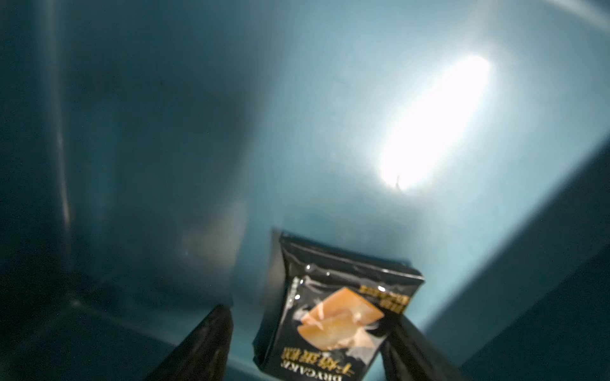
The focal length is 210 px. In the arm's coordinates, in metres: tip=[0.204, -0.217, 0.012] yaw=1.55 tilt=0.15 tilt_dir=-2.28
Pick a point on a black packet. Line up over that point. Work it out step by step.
Black packet: pixel (342, 299)
Where the gripper would land: (303, 313)
Gap right in the picture ≈ 0.016 m
Gap up in the picture ≈ 0.022 m
Picture right, in the arm's axes = (cos(yaw), sin(yaw)) = (cos(1.55), sin(1.55)) = (0.021, 1.000)
Picture up, in the arm's axes = (-sin(yaw), cos(yaw)) = (-1.000, 0.021)
Move = gap right × picture right + gap up × picture up = 0.016 × (0.021, 1.000) + 0.022 × (-1.000, 0.021) = (-0.022, 0.016) m
Target = tip + move = (0.204, -0.217) + (-0.022, 0.016) = (0.182, -0.201) m
Length of the move = √((-0.022)² + 0.016²) = 0.027 m
Lined up to begin with (within 0.02 m)? 0.027 ≥ 0.02, so no
